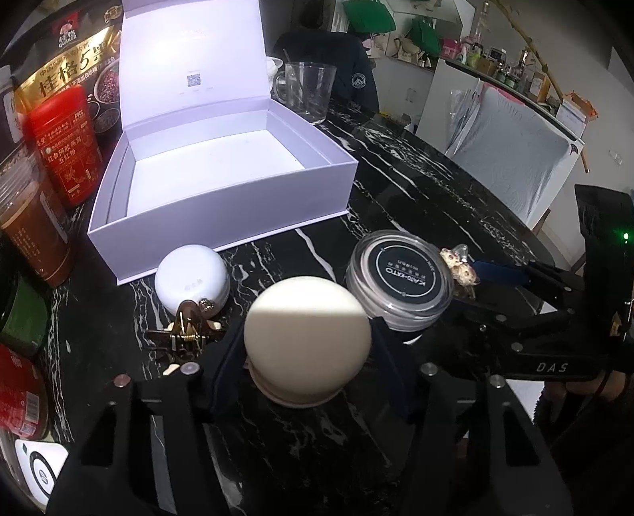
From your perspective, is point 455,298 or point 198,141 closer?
point 455,298

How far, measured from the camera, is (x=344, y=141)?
360 mm

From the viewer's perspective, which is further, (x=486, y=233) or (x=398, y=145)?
(x=398, y=145)

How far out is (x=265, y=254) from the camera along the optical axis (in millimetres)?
197

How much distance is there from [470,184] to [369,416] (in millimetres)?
386

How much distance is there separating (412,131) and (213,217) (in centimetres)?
215.5

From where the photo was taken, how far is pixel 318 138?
23.7 centimetres

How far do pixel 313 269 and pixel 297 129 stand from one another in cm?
18.5

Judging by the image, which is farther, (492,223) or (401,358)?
(492,223)

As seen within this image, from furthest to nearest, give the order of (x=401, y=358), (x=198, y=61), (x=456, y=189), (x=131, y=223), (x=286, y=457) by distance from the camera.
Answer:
(x=456, y=189) → (x=198, y=61) → (x=131, y=223) → (x=286, y=457) → (x=401, y=358)

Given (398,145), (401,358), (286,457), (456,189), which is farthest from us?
(398,145)

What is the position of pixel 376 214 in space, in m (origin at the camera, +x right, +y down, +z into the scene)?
(0.062, -0.045, 0.248)

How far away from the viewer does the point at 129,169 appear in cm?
22.9

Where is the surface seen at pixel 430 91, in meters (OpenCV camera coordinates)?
(0.887, -1.274, 1.412)

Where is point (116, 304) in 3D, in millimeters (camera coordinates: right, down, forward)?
(-159, 38, 144)

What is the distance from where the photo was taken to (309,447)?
111 millimetres

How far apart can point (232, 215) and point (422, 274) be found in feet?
0.451

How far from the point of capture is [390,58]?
5.850ft

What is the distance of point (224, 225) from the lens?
17.7 cm

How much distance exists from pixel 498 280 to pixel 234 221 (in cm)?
23.4

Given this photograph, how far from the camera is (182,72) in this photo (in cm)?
22.9

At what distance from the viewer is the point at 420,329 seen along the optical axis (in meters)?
0.123

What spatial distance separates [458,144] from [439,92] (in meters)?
0.426
